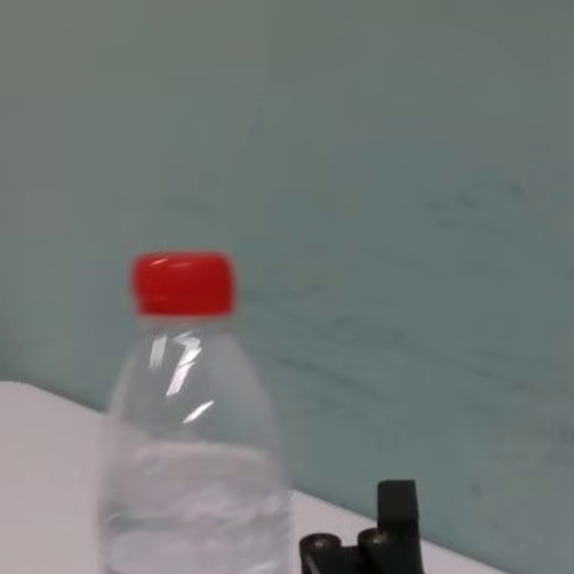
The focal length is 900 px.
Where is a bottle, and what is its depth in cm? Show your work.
Location: (196, 492)
Edge pixels: (101, 485), (285, 483)
Size in pixels = sqrt((285 - 101)^2 + (485 - 483)^2) = 184 px
Real size ≈ 5.9 cm
Depth = focal length * real size / size in pixels = 900 * 5.9 / 184 = 28.9 cm
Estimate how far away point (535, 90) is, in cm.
49.9
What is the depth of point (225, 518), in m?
0.285
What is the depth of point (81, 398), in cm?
93.9
